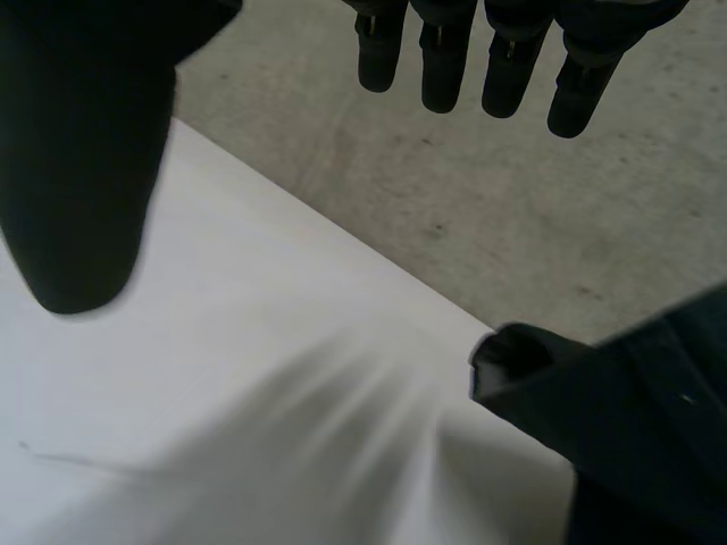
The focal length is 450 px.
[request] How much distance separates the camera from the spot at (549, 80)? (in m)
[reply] 0.511
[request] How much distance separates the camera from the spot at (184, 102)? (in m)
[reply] 0.672
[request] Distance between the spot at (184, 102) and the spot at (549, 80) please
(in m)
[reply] 0.509
